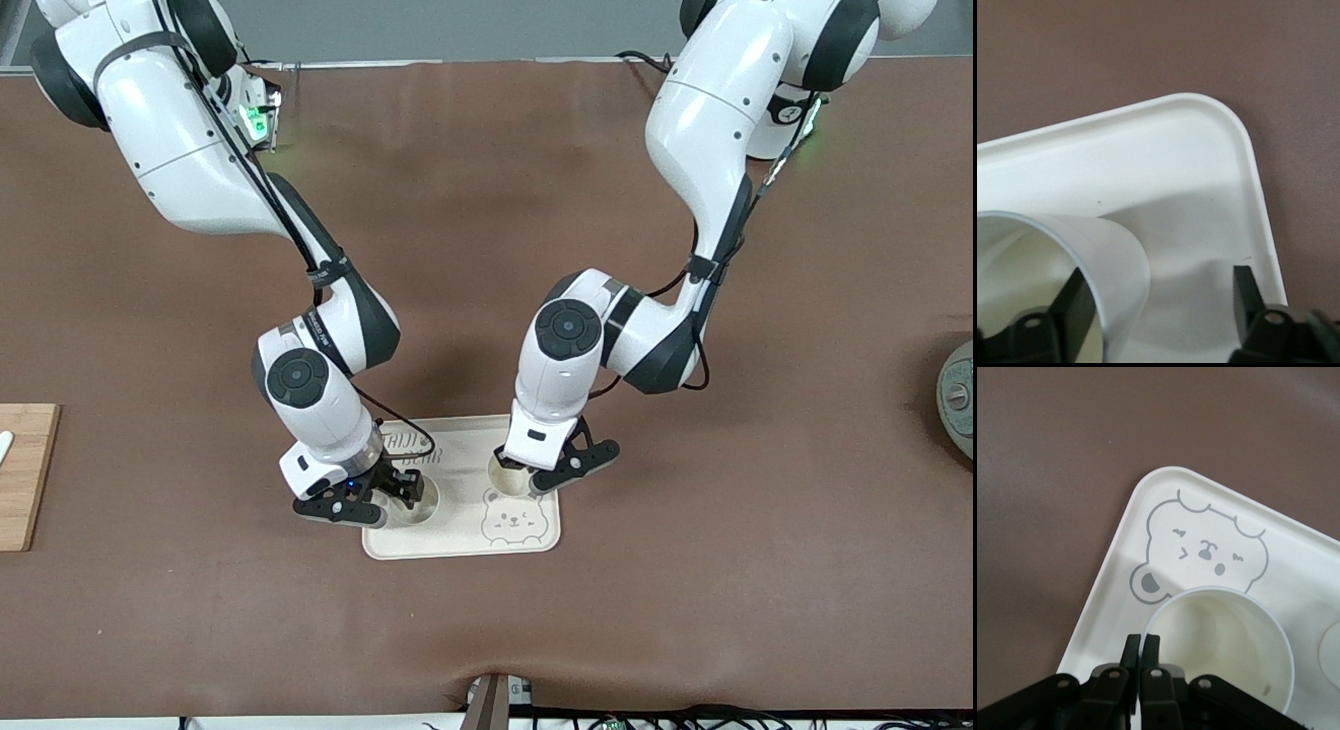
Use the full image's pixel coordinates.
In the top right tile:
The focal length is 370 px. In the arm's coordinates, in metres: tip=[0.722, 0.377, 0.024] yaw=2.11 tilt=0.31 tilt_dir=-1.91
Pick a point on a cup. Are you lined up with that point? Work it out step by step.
Cup: pixel (1010, 268)
Spot straight below the gripper: (1161, 281)
Offset right in the picture ≈ -0.071 m
Offset up in the picture ≈ 0.004 m
Picture right, in the arm's axes = (cos(yaw), sin(yaw)) = (cos(2.11), sin(2.11)) = (-0.513, 0.858)
Picture up, in the arm's axes = (-sin(yaw), cos(yaw)) = (-0.858, -0.513)
Move = offset right * picture right + offset up * picture up = -0.071 * (-0.513, 0.858) + 0.004 * (-0.858, -0.513) = (0.033, -0.063) m
New position = tip + move = (0.722, 0.377) + (0.033, -0.063) = (0.755, 0.314) m
Length of the move = sqrt(0.033^2 + (-0.063)^2) = 0.071 m
Lined up (within 0.02 m)? 0.071 >= 0.02, so no
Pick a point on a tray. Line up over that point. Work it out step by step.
Tray: pixel (1192, 134)
Spot straight below the gripper: (1161, 281)
Offset right in the picture ≈ 0.012 m
Offset up in the picture ≈ 0.067 m
Picture right, in the arm's axes = (cos(yaw), sin(yaw)) = (cos(2.11), sin(2.11)) = (-0.513, 0.858)
Picture up, in the arm's axes = (-sin(yaw), cos(yaw)) = (-0.858, -0.513)
Move = offset right * picture right + offset up * picture up = 0.012 * (-0.513, 0.858) + 0.067 * (-0.858, -0.513) = (-0.064, -0.024) m
New position = tip + move = (0.722, 0.377) + (-0.064, -0.024) = (0.658, 0.353) m
Length of the move = sqrt((-0.064)^2 + (-0.024)^2) = 0.068 m
Already lined up (within 0.02 m)? 0.068 >= 0.02, so no
